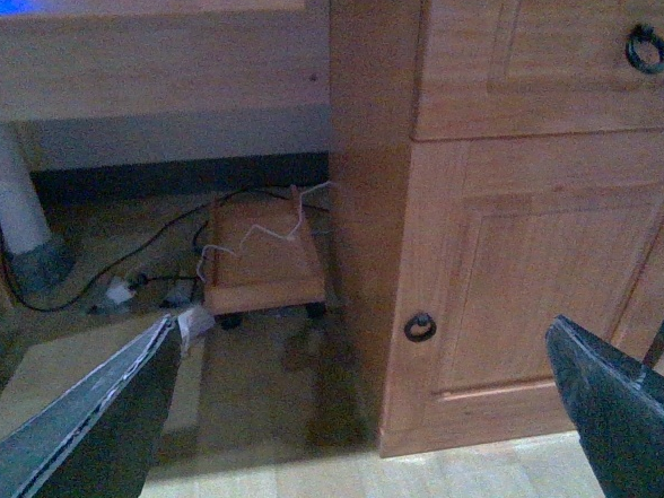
**Question:** Along the approach vector, what's the offset from the TCP to the drawer at pixel [560, 36]?
a. 18 centimetres b. 36 centimetres c. 73 centimetres d. 148 centimetres
**Answer:** b

**Question:** Across and up/down, how far is the drawer at pixel [560, 36] from where the TCP is pointing?
a. left by 20 centimetres, down by 2 centimetres b. right by 20 centimetres, up by 2 centimetres c. left by 20 centimetres, up by 2 centimetres d. right by 20 centimetres, down by 2 centimetres
**Answer:** b

